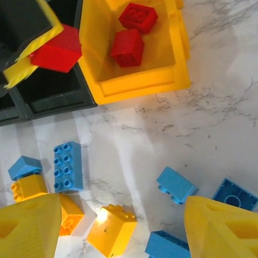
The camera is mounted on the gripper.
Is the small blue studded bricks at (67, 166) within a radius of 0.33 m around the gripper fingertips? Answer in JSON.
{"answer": true}
